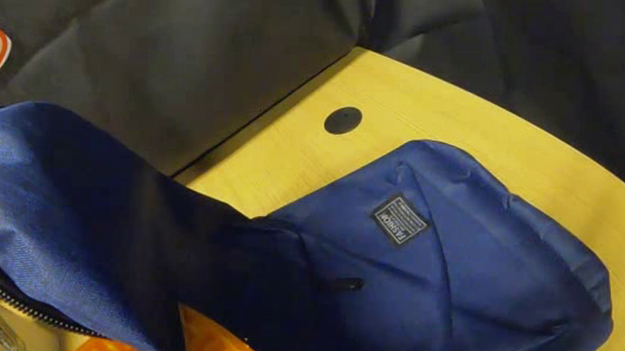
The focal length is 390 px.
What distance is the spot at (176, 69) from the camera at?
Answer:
16.3in
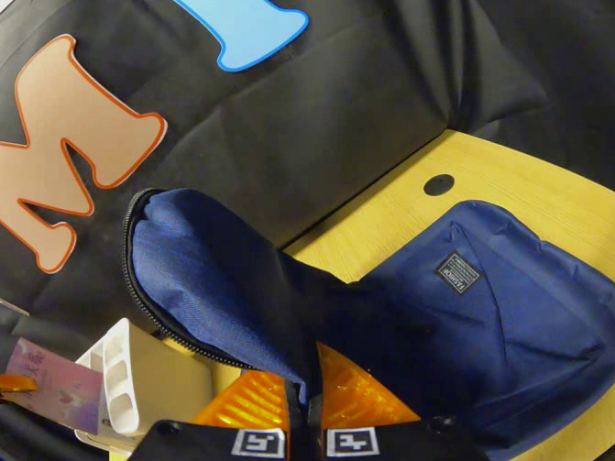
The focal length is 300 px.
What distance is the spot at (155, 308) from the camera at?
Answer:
4.2in
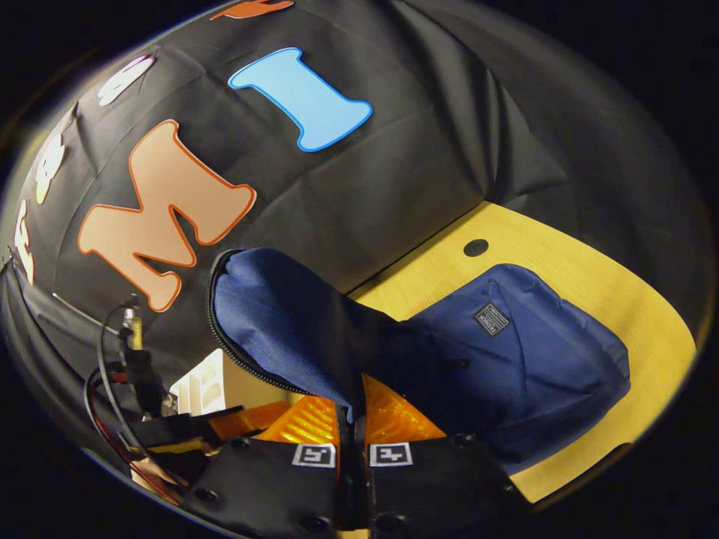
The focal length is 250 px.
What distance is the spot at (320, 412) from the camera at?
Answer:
3.6in
